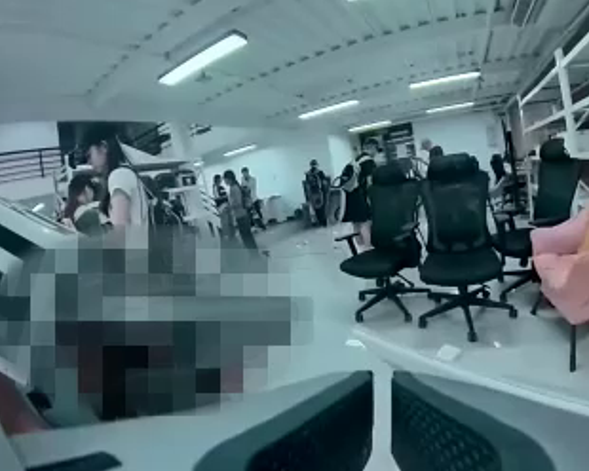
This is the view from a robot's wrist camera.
Of point (426, 310) and point (194, 310), which one is farther from the camera?
a. point (194, 310)
b. point (426, 310)
Answer: b
What distance separates point (557, 156) from point (426, 310)?
a. 5.1 ft
b. 10.9 ft
c. 23.3 ft
Answer: a
Camera distance of point (175, 6)?
a. 7.4 ft
b. 14.1 ft
c. 2.0 ft
d. 3.8 ft
Answer: a
